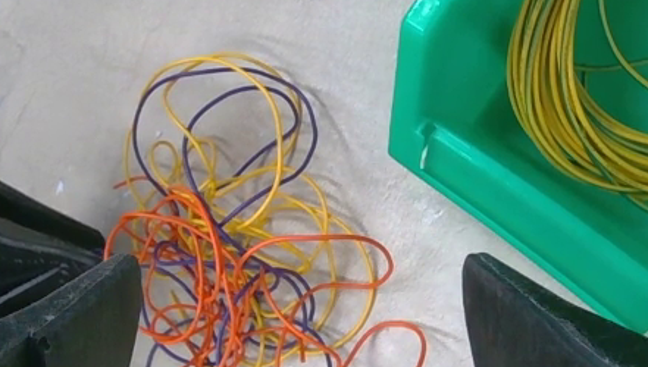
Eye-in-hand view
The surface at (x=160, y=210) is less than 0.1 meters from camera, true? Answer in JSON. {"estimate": false}
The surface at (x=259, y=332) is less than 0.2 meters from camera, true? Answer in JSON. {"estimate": false}
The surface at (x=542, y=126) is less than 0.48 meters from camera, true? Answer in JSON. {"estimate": true}
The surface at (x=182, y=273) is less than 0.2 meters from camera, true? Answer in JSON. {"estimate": false}
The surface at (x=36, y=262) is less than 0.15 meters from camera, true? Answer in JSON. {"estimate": false}
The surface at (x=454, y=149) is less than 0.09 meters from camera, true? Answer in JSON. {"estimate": false}
